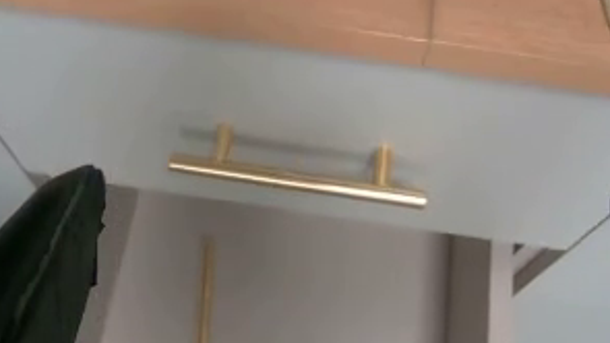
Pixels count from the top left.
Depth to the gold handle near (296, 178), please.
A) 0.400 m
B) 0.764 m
A)
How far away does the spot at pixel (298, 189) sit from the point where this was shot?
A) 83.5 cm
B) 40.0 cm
B)
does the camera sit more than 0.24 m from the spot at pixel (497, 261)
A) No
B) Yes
B)
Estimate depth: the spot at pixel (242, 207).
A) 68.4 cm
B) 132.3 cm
A)
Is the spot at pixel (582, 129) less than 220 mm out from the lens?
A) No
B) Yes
A)
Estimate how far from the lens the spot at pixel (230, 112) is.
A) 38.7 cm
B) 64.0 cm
A)
